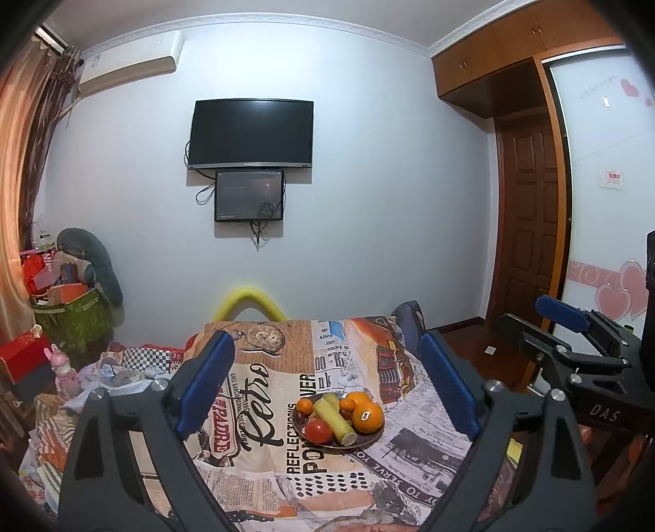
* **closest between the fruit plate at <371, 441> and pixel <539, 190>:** The fruit plate at <371, 441>.
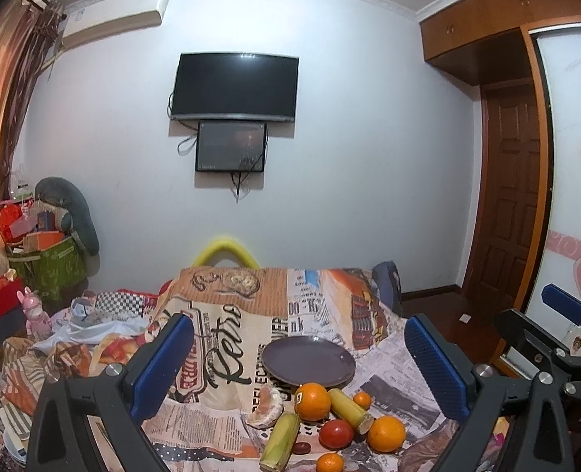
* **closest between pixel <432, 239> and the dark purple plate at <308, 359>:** The dark purple plate at <308, 359>.
